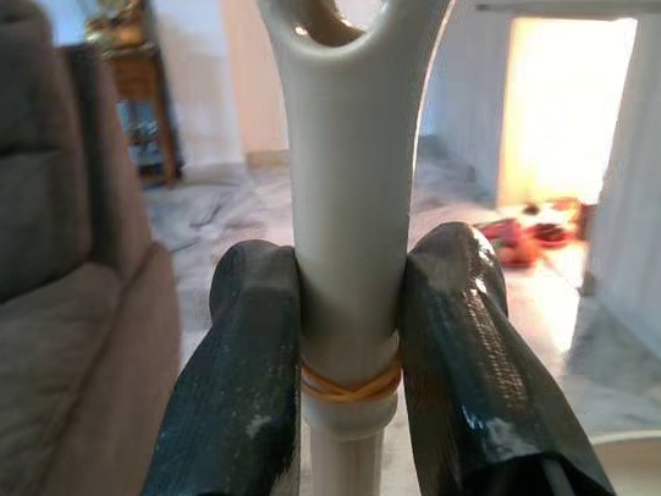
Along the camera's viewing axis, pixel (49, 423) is 499 mm out.
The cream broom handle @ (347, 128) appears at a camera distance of 72 mm.
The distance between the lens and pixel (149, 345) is 828 mm.
